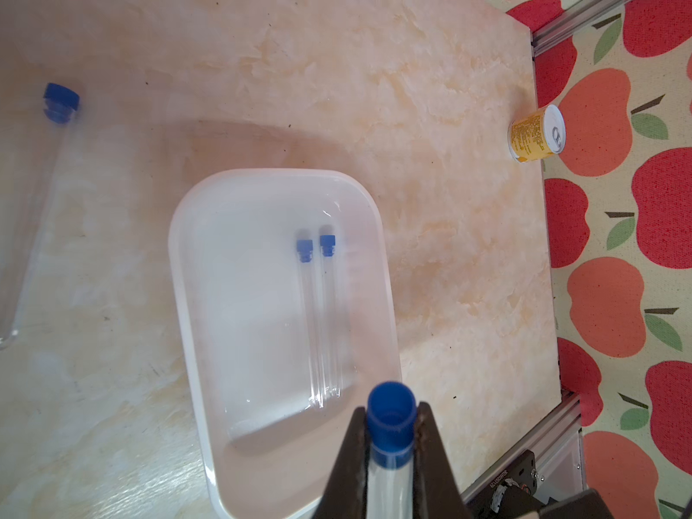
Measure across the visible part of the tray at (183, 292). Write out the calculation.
Real size ≈ 16.4 cm
Edge pixels: (184, 356), (396, 326)
Apparent size = √((396 − 184)² + (356 − 326)²) = 214 px
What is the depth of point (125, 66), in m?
0.220
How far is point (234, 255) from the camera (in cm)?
25.6
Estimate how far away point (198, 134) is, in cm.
24.6
